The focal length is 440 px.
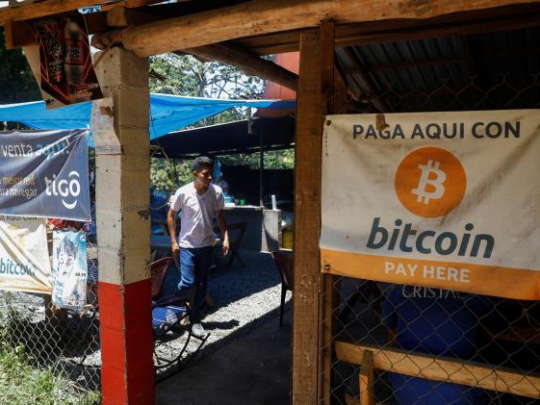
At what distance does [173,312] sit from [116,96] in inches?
108

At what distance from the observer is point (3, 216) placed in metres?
3.66

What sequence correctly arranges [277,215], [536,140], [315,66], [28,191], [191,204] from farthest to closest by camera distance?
[277,215] > [191,204] > [28,191] > [315,66] > [536,140]

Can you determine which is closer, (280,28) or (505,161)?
(505,161)

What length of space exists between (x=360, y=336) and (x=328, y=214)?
328cm

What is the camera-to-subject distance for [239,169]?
527 inches

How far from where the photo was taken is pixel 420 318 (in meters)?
2.36

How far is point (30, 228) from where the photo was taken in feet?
11.7

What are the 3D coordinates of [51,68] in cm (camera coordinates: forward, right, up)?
(296, -147, 90)

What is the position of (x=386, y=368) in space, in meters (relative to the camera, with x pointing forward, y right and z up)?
(2.18, 0.58, -0.83)

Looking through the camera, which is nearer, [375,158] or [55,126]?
[375,158]

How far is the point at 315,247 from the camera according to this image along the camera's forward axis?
7.53ft

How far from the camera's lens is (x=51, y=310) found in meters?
4.58

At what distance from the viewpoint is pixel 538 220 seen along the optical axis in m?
1.82

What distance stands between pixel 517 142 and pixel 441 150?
0.30 meters

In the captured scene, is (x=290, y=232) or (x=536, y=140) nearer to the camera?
(x=536, y=140)

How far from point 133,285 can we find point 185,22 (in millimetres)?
1668

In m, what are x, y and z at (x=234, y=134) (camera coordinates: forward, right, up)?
(11.24, -0.91, 1.75)

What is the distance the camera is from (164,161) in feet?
61.4

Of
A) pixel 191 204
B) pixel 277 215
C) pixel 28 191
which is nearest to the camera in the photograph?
pixel 28 191

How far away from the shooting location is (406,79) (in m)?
4.92

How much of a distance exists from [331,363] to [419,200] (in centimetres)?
98

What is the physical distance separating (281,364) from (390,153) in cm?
291
